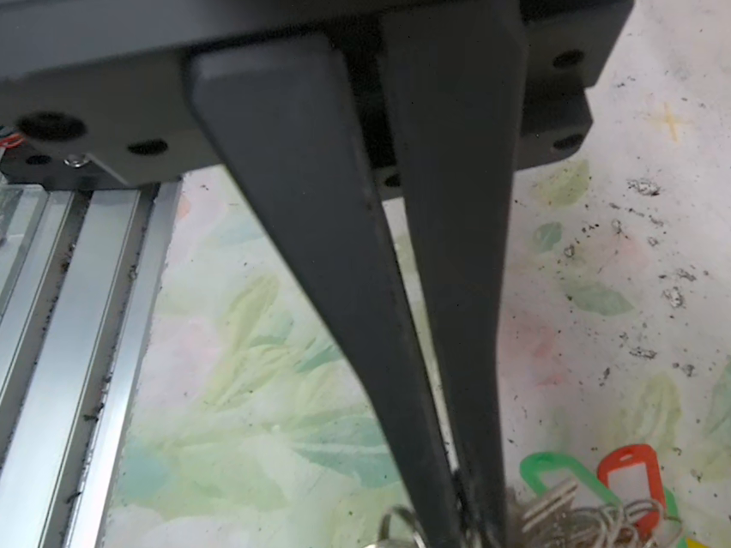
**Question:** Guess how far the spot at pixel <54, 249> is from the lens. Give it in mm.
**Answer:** 310 mm

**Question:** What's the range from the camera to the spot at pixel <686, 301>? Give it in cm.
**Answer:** 26 cm

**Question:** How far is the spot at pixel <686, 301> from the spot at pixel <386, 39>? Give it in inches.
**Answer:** 9 in

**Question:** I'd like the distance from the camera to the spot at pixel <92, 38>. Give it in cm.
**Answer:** 9 cm

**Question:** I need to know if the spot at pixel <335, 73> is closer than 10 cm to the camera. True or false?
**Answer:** true

